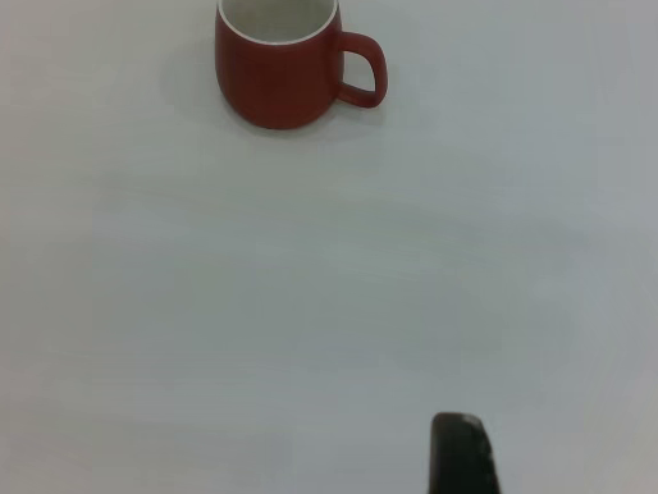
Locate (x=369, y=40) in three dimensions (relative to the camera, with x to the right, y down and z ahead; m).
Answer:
(0.028, -0.143, 0.541)

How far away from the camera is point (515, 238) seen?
53.9 centimetres

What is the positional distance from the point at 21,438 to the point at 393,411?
0.218 meters

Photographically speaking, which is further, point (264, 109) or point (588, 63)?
point (588, 63)

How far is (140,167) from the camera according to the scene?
1.816ft

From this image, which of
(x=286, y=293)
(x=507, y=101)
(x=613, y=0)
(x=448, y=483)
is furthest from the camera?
(x=613, y=0)

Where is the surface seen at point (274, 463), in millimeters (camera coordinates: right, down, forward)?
(-32, 127, 454)

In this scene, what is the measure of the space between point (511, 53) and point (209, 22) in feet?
0.795

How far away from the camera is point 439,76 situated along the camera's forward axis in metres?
0.611

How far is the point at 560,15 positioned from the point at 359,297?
12.40 inches

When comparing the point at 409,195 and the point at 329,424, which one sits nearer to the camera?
the point at 329,424

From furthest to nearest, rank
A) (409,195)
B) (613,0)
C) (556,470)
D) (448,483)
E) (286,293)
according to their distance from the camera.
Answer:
1. (613,0)
2. (409,195)
3. (286,293)
4. (556,470)
5. (448,483)

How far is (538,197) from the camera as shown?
1.827 feet

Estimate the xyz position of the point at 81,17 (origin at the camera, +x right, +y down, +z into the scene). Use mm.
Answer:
(-196, -182, 623)

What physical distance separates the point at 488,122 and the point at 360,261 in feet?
0.519

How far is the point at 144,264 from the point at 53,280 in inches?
2.27

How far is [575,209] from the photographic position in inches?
21.79

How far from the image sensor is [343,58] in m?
0.565

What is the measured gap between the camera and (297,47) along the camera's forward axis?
19.90 inches

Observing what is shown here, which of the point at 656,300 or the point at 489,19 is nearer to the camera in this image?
the point at 656,300

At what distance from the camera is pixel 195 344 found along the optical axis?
1.601ft

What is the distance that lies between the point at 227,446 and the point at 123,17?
0.359m

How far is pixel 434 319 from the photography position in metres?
0.505
